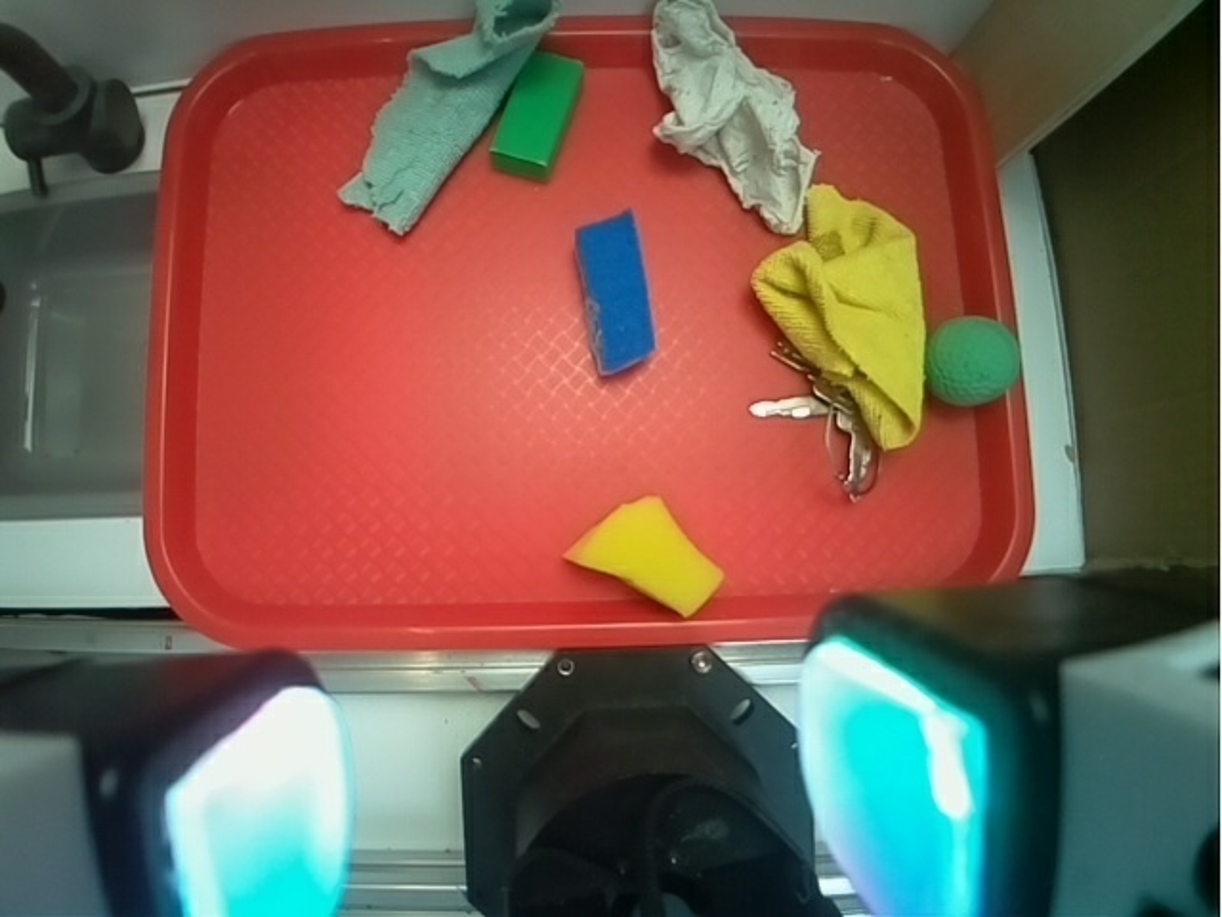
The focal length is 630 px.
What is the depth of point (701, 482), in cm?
29.0
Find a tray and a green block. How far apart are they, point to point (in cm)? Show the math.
Tray: pixel (384, 478), depth ≈ 28.5 cm
Green block: pixel (537, 115), depth ≈ 29.3 cm
Offset in the image plane ≈ 18.5 cm
Depth offset = 29.3 - 28.5 = 0.8 cm
Total distance = √(offset in the image plane² + depth offset²) = √(18.5² + 0.8²) = 18.5 cm
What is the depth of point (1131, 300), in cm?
26.8
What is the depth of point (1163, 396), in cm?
25.5
